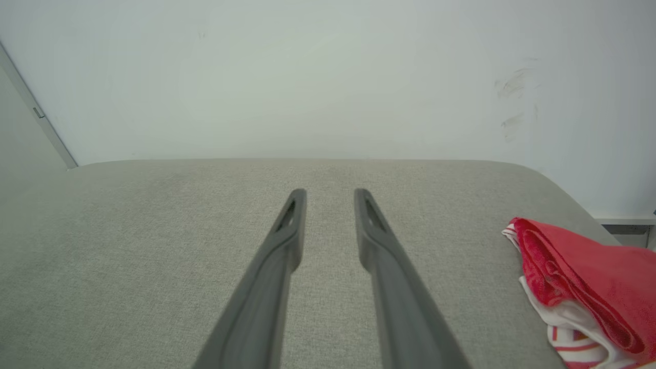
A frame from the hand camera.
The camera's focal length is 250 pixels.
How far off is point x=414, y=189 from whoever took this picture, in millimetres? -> 407mm
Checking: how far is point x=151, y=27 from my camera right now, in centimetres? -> 60.5cm
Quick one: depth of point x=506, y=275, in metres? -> 0.267m
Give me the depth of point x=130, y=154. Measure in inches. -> 32.3in
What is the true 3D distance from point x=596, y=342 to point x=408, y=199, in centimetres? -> 24.3cm
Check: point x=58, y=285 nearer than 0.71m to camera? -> yes
